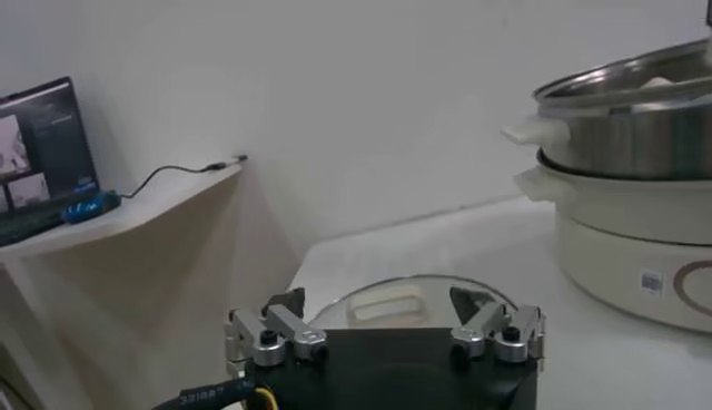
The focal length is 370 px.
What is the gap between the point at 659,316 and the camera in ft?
1.07

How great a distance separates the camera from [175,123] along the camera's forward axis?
2.506 feet

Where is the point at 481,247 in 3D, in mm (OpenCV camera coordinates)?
(198, 58, 581)

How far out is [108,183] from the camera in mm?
825

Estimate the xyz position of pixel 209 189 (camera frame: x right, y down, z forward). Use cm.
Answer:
(-32.1, -4.6, 80.2)

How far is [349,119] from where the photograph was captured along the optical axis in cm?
72.1

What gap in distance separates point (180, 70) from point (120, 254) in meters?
0.47

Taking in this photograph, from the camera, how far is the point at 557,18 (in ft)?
2.05

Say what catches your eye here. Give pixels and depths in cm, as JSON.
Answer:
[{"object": "cover", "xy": [384, 303], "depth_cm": 41.0}]

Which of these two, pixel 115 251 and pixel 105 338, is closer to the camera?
pixel 115 251

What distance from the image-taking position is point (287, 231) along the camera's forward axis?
0.82m

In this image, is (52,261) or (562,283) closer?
(562,283)

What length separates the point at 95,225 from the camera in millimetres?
470

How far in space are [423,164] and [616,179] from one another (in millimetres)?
440

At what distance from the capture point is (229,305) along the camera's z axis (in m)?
0.90

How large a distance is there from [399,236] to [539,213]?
0.25 meters

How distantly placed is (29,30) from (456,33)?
84.0 centimetres

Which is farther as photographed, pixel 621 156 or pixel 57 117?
pixel 57 117
